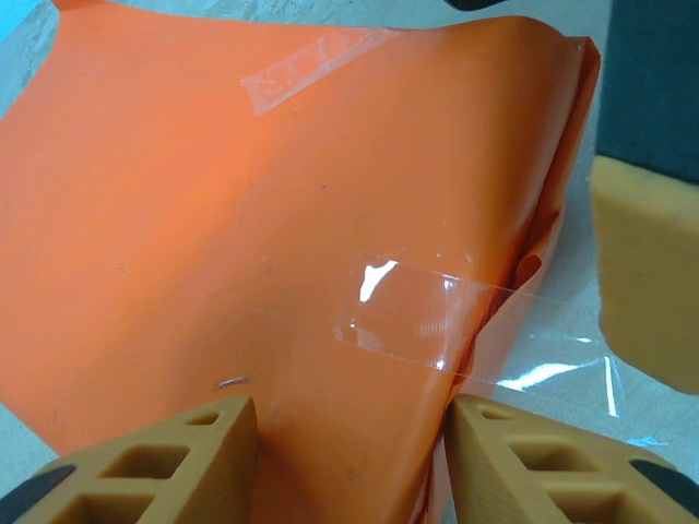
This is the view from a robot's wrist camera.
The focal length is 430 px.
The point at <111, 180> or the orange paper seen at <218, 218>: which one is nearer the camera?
orange paper seen at <218, 218>
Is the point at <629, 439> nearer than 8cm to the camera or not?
nope
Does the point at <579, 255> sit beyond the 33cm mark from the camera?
nope
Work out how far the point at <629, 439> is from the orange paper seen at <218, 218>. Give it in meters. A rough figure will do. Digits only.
0.14
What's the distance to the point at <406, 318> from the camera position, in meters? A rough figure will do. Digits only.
0.09
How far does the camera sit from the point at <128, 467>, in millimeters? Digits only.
69
